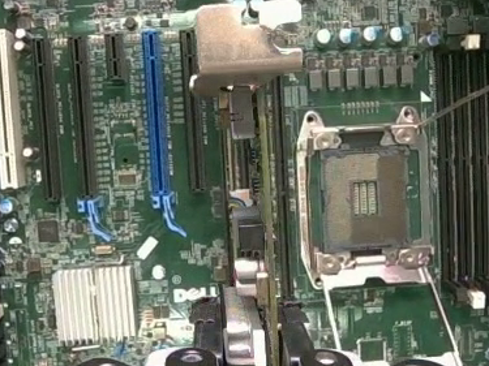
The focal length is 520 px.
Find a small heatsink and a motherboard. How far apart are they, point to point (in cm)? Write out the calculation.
Small heatsink: at (97, 302), depth ~ 28.7 cm
Motherboard: at (128, 199), depth ~ 29.3 cm
Offset across the image ~ 6.0 cm
Depth offset = 29.3 - 28.7 = 0.6 cm
Straight-line distance = sqrt(offset across the image**2 + depth offset**2) = sqrt(6.0**2 + 0.6**2) = 6.0 cm
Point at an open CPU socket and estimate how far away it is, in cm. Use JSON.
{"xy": [361, 190], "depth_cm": 29.4}
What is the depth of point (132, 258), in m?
0.294
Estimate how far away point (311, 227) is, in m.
0.294
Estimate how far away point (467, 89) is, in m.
0.293
